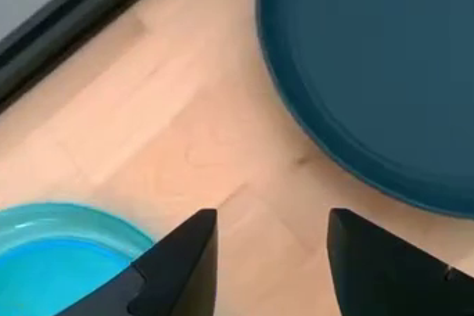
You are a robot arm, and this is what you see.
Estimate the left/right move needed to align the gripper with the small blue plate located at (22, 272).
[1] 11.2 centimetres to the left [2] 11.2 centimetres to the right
1
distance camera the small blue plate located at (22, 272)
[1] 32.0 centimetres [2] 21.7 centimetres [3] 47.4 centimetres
2
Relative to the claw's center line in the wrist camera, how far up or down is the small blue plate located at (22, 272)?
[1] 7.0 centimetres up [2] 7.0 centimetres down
2
